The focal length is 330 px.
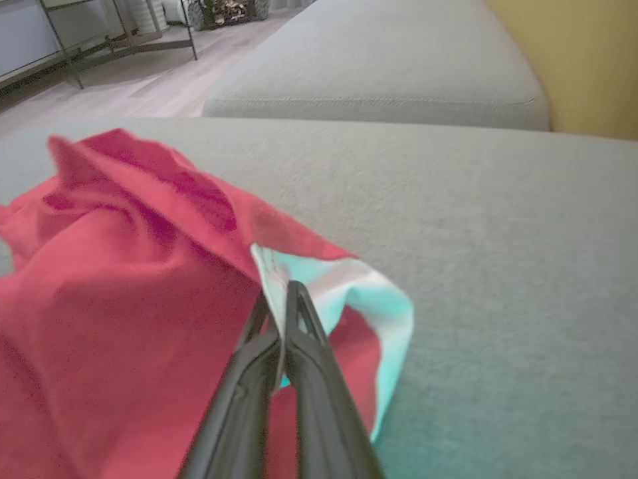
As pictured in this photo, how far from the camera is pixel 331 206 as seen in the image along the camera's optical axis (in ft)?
0.76

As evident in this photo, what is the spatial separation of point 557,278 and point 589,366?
0.159ft

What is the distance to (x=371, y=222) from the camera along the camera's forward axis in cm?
21.5

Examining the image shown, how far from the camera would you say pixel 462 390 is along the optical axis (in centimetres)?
13.8

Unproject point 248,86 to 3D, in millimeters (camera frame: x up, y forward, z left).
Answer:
(258, 561, 120)

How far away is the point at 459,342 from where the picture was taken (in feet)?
0.50

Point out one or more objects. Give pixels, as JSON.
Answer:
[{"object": "cloth", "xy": [106, 319]}]

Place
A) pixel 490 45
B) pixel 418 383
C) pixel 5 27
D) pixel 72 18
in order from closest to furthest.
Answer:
pixel 418 383, pixel 490 45, pixel 5 27, pixel 72 18

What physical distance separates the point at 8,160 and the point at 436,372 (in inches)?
19.08

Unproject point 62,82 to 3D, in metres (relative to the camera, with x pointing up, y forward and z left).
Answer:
(1.037, 2.001, 1.673)

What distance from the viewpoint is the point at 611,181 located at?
246 millimetres

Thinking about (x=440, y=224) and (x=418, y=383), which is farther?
(x=440, y=224)

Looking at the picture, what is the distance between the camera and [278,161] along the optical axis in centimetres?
28.5

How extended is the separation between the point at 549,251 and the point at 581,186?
82 mm

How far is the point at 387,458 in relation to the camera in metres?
0.12

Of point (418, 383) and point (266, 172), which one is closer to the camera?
point (418, 383)

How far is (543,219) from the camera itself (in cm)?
21.3

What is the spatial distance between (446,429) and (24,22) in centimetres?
277.0
